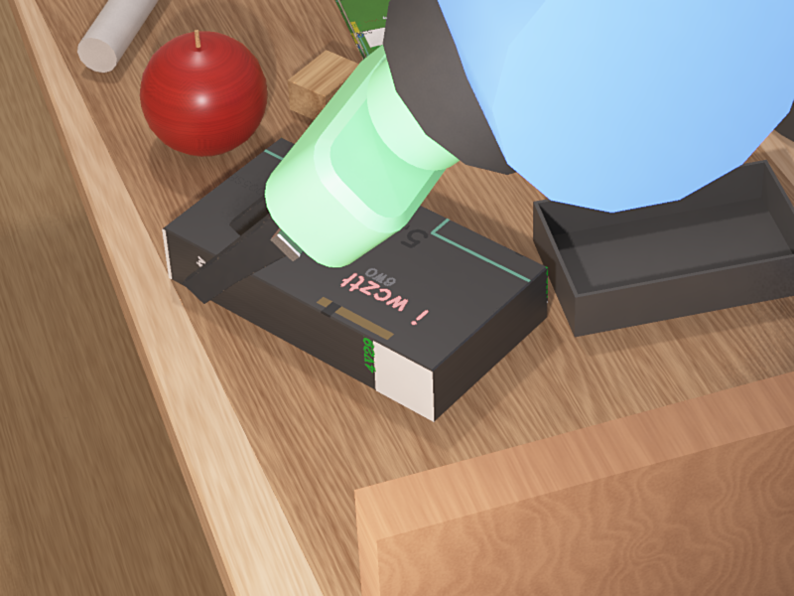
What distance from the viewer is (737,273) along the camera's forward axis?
1.179 meters

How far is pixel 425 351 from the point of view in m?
1.126

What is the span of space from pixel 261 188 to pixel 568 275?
0.173 meters

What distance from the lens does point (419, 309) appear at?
1.148 metres

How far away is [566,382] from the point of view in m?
1.157

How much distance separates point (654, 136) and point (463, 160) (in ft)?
0.275

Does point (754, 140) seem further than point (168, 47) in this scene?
No

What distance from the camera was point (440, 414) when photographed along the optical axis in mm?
1141

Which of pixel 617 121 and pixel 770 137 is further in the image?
pixel 770 137

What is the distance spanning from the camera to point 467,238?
118.7 cm

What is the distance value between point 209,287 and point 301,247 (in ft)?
0.332

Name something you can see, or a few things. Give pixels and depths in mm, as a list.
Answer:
- tray (670, 252): 1223 mm
- box (379, 304): 1152 mm

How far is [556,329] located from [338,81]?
0.725ft

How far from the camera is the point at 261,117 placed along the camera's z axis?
128.7cm

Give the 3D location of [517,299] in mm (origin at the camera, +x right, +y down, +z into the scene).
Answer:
(61, 1, 1157)

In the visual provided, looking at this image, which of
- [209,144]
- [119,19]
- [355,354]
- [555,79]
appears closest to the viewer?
[555,79]

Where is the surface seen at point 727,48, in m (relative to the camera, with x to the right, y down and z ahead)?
(0.107, -0.081, 0.747)

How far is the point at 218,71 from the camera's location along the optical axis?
4.134 ft
